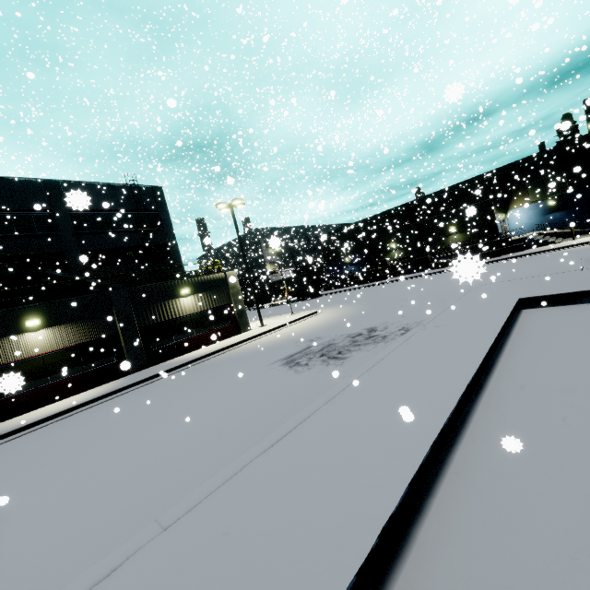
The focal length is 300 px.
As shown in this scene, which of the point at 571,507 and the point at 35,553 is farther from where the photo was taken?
the point at 35,553

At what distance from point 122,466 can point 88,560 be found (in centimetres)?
272

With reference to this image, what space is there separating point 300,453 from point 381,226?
50.9 meters

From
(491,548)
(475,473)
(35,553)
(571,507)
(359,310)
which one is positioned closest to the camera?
(491,548)

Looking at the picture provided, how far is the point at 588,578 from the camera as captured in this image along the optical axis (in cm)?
263

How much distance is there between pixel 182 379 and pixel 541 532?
43.1ft

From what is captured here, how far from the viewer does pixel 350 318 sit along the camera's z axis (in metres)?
18.3

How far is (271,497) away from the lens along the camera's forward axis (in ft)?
13.1

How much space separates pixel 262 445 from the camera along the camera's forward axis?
209 inches

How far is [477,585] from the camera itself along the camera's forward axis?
110 inches

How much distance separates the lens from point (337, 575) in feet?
9.02

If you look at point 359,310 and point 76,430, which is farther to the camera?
point 359,310

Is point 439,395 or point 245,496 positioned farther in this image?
point 439,395

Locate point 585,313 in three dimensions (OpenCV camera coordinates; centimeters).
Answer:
(913, 59, 926)

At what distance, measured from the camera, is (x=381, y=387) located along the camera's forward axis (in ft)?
21.5

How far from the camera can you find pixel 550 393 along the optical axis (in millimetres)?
5555

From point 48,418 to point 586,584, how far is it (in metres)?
15.8

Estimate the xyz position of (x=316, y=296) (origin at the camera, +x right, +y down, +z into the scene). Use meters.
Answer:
(3.31, 0.21, 45.06)

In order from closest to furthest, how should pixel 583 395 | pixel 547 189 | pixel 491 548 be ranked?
1. pixel 491 548
2. pixel 583 395
3. pixel 547 189

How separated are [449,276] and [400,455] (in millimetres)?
27159

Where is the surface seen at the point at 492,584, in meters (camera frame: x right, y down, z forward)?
(1.86, 2.72, 2.78)

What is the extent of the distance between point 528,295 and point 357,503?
11825 mm

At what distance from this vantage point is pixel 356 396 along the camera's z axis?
6.44 metres
